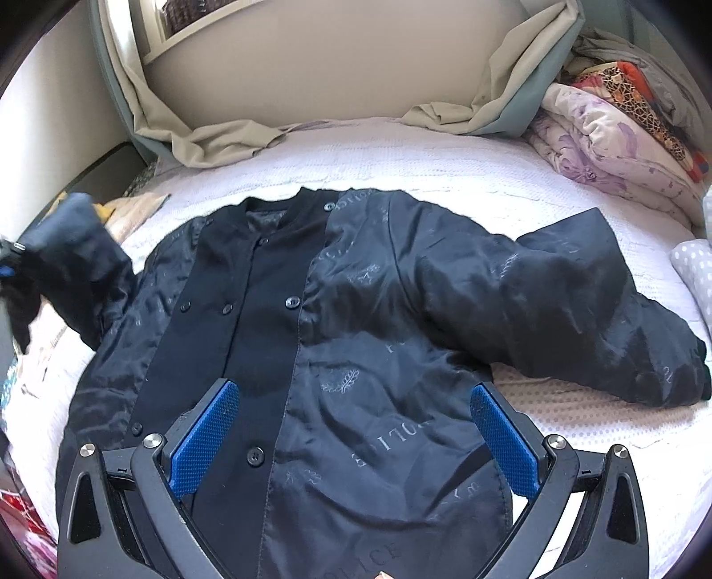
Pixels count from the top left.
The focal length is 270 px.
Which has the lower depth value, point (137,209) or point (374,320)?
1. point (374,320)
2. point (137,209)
1. point (374,320)

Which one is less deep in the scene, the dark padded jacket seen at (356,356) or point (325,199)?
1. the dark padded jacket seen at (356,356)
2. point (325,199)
1. the dark padded jacket seen at (356,356)

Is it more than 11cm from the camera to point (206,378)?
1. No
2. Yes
2. Yes

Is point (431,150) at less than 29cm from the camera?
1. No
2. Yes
1. No

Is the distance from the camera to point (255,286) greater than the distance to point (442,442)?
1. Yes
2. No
1. Yes

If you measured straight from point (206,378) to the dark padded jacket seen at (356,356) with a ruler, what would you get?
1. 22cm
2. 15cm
2. 15cm

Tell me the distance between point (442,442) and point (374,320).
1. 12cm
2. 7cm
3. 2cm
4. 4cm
1. 12cm

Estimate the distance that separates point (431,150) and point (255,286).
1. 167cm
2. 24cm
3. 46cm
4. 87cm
3. 46cm

